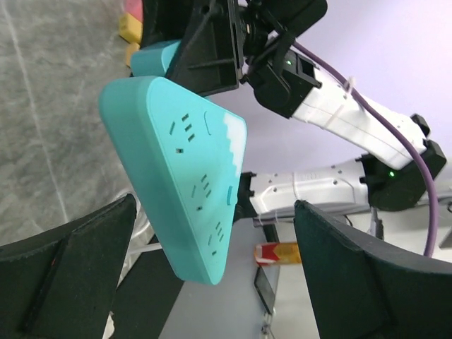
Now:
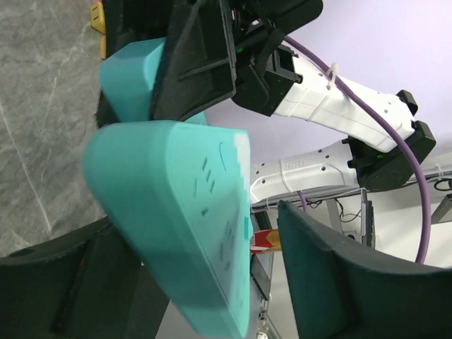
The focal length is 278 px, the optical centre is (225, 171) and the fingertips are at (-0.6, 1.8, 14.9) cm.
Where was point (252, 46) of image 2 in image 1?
[270, 52]
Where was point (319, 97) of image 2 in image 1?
[336, 105]
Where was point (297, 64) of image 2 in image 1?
[318, 74]
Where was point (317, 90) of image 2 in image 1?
[334, 98]
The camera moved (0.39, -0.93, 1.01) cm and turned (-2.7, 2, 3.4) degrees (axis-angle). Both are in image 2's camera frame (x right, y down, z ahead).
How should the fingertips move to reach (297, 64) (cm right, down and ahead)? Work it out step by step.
In image 1: (318, 74)
Lens distortion: small
Without the rotation = (318, 74) rotated by (2.7, -2, -3.4) degrees = (303, 55)
Parallax in y = 55 - 64 = -9 px, too small to triangulate
Depth: about 31.2 cm
Right of the camera: about 8.2 cm
Down from the camera: about -12.1 cm
From the fingertips = (right, down, depth) - fingertips = (8.2, -12.1, 31.2) - (-0.6, 1.8, 14.9) = (8.8, -13.9, 16.3) cm
Between the fingers? no
